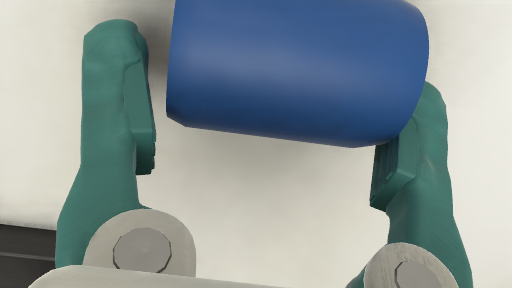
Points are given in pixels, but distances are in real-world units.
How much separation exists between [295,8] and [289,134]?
3.1 centimetres

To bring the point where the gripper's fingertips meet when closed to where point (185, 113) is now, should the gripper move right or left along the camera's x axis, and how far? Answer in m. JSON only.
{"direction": "left", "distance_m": 0.021}

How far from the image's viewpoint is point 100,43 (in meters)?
0.097

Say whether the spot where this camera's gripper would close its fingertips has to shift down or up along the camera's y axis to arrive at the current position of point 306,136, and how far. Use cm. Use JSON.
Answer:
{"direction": "down", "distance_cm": 1.8}

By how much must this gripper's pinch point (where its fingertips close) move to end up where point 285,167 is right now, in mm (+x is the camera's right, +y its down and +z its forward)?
(9, 31, 53)

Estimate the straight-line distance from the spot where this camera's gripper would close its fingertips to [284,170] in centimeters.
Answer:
6.4

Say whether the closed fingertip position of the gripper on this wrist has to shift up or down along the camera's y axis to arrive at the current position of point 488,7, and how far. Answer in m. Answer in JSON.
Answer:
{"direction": "up", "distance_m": 0.021}

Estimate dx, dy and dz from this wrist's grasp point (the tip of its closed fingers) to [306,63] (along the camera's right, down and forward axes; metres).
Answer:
(0.007, 0.002, -0.034)

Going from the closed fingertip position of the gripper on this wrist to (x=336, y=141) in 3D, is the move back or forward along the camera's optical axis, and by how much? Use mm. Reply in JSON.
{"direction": "back", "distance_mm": 18}

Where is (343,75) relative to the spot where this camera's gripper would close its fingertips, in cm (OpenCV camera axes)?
(1.5, 0.5, -3.3)

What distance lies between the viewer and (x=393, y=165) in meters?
0.097

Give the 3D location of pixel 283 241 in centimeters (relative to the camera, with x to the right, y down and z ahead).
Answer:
(1.6, 5.5, 22.1)

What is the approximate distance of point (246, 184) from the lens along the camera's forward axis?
0.183 metres

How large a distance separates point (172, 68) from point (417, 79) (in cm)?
5.7

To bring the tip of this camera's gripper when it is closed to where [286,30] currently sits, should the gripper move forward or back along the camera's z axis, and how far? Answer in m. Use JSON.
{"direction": "back", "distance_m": 0.036}

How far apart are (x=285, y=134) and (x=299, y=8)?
0.102 feet

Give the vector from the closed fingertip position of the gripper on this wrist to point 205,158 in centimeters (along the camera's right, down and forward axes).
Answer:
(-2.6, 2.7, 4.9)

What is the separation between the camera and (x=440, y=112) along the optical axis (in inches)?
4.38

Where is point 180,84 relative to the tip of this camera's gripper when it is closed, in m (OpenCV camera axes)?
(-0.021, 0.007, -0.034)

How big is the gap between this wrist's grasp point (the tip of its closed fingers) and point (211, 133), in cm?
4.7
